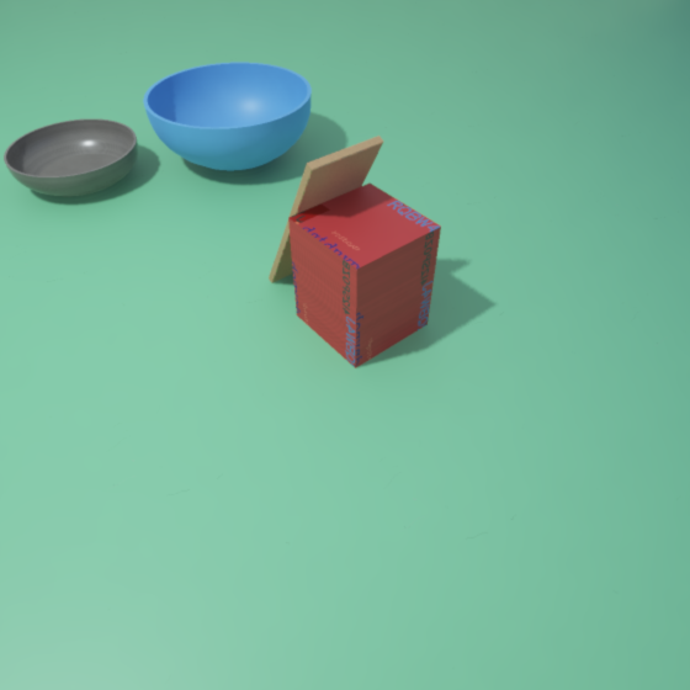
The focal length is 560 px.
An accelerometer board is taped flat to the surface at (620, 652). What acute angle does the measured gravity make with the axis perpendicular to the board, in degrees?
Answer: 0 deg
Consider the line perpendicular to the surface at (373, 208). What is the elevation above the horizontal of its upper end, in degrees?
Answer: 90 deg
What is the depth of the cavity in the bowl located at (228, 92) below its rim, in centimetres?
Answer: 6.0 centimetres
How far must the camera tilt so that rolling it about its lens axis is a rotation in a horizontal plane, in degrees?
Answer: 44 deg
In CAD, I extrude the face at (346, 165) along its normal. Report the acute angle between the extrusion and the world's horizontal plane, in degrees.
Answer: 27 deg
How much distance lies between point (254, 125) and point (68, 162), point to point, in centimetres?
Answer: 21.0 centimetres
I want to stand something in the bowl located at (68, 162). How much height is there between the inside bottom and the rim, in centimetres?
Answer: 2.8 centimetres
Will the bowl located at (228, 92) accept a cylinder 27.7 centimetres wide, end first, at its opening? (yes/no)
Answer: no
